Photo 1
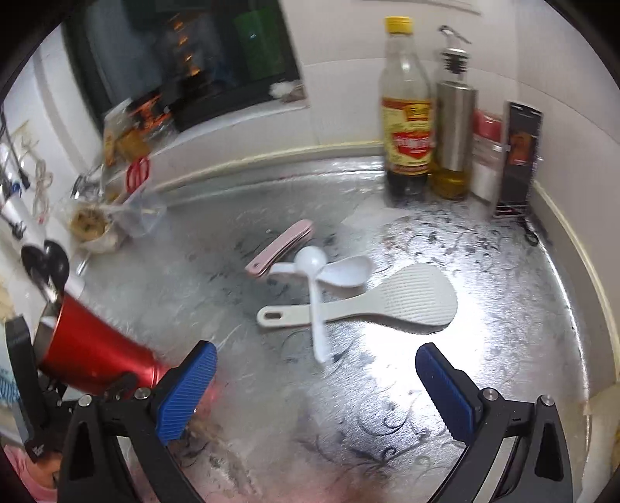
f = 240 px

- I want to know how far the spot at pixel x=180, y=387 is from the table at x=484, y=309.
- 255 mm
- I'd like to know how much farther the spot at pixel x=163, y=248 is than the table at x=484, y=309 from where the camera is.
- 167 mm
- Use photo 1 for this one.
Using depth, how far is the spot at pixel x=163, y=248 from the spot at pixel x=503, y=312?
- 496 mm
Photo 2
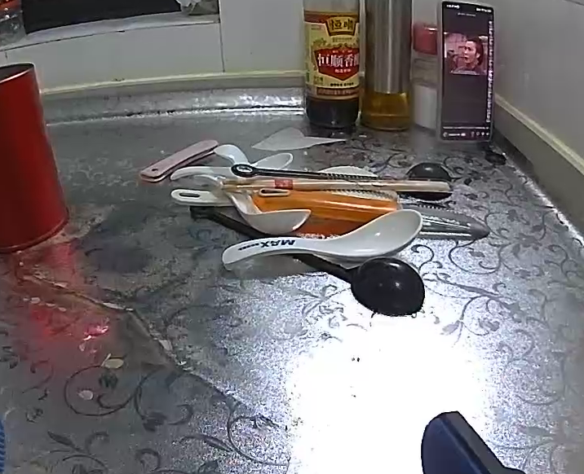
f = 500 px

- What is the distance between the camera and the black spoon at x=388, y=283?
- 322 mm
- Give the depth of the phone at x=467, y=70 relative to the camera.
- 529 mm
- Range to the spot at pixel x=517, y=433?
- 233 mm
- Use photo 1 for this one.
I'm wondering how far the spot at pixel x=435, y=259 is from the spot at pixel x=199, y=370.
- 248 mm
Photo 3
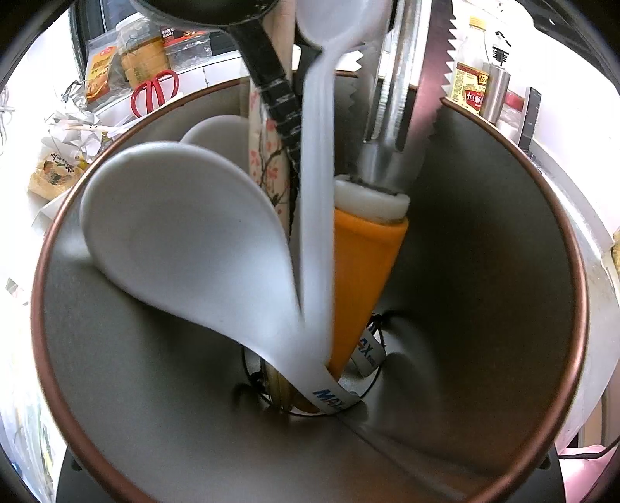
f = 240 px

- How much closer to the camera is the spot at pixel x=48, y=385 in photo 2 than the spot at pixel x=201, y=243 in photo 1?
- 91 mm
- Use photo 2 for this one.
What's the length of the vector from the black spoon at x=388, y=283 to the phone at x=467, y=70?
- 333 mm
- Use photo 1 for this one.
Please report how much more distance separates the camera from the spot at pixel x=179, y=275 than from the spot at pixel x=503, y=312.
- 122 mm
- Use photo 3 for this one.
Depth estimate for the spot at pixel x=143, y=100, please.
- 244 mm
